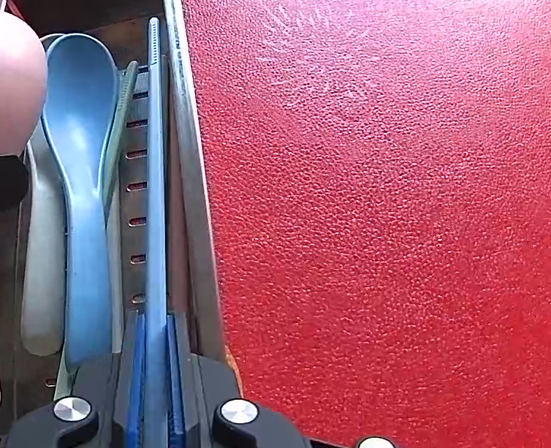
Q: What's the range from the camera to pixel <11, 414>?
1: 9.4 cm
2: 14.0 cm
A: 2: 14.0 cm
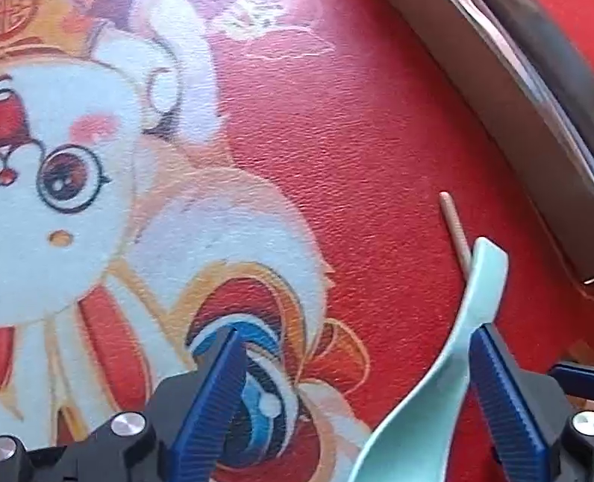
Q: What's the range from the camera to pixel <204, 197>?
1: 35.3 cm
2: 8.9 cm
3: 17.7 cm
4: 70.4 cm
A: 3: 17.7 cm
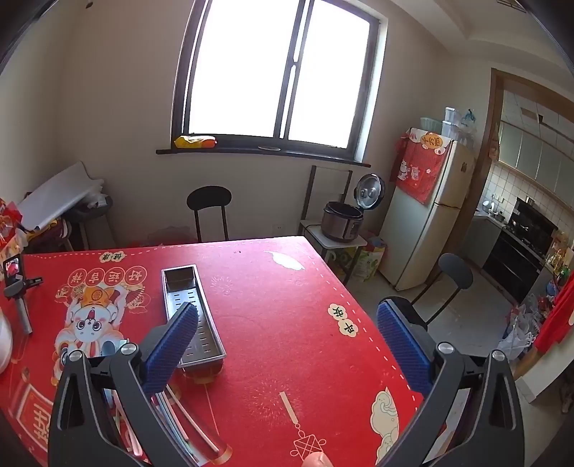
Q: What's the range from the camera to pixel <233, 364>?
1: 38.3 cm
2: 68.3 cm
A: 1: 38.3 cm
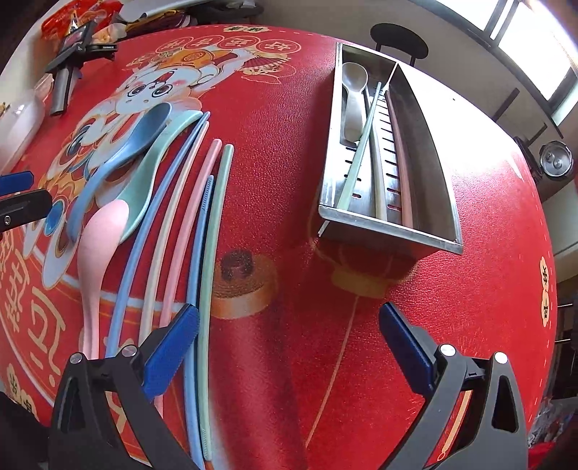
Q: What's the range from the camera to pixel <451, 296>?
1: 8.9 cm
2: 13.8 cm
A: 2: 13.8 cm
